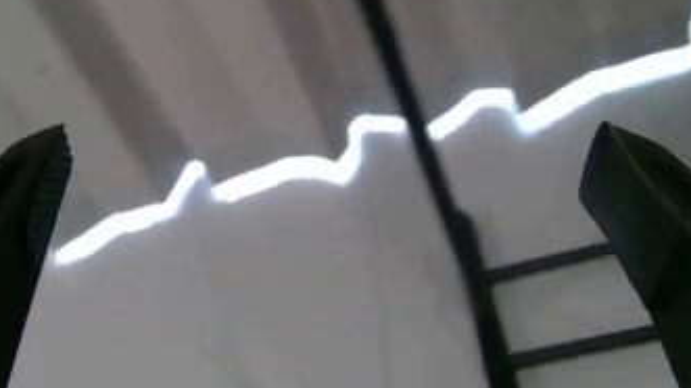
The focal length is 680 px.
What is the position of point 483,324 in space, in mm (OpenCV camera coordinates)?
(177, 172, 927)

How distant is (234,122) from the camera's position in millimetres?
1209

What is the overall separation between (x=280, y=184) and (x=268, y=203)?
4.4cm

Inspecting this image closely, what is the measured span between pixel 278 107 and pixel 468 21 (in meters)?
0.35

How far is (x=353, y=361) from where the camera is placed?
3.204ft

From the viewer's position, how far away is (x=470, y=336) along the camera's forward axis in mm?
960

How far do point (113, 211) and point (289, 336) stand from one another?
1.677 feet

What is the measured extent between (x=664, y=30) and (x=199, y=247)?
858 millimetres

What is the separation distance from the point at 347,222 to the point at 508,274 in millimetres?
275

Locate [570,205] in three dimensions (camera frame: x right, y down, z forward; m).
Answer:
(0.330, 0.016, 1.051)

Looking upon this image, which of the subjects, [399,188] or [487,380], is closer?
[487,380]

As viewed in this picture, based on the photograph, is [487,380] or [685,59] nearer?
[487,380]

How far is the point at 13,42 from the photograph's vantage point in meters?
1.08

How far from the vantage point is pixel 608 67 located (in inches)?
45.98

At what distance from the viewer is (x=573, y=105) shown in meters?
1.16

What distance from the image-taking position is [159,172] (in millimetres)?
1289

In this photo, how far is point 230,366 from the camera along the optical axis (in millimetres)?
1027

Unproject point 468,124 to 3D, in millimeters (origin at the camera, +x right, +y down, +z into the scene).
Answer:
(208, -122, 1206)

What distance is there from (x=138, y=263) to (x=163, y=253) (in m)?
0.05

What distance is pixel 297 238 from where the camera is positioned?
115.3cm

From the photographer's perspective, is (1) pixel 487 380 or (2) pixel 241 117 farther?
(2) pixel 241 117
